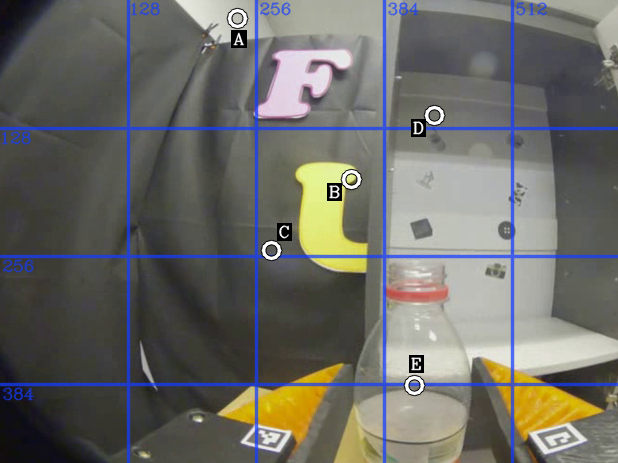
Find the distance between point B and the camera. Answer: About 0.742 m from the camera.
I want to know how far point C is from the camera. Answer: I'd say 0.772 m.
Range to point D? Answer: Depth: 0.565 m.
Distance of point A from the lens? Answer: It's 1.721 m away.
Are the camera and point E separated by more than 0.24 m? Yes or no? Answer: No
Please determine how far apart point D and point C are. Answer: The distance is about 0.532 m.
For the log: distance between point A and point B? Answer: About 2.052 m.
